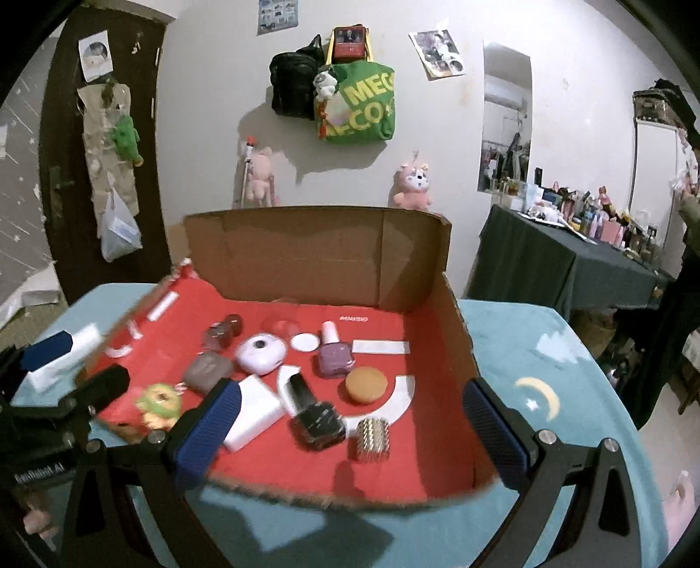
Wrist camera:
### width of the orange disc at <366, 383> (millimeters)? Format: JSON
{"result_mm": 38}

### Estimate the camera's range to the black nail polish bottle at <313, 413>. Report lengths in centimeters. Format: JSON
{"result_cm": 20.0}

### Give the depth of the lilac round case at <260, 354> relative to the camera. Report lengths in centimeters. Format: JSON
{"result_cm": 24.8}

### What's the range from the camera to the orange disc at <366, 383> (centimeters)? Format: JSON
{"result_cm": 23.4}

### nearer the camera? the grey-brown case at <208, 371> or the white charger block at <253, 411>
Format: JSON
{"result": "white charger block"}

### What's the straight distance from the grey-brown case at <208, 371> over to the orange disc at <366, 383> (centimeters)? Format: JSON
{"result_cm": 15.5}

